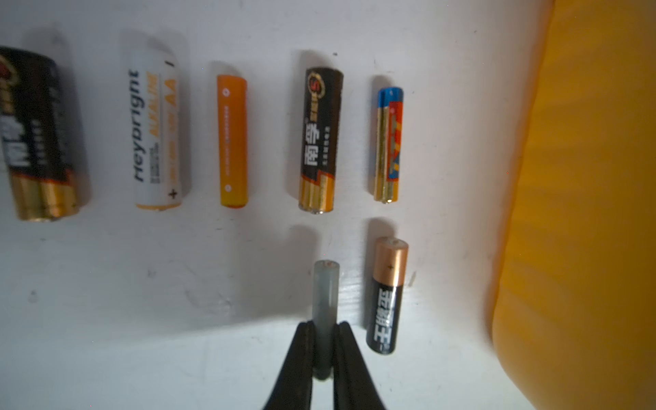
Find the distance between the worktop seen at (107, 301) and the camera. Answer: Roughly 9.3 centimeters from the viewpoint.
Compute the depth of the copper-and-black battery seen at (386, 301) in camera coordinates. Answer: 9.9 centimeters.
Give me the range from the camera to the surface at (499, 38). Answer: Its depth is about 9.7 centimeters.
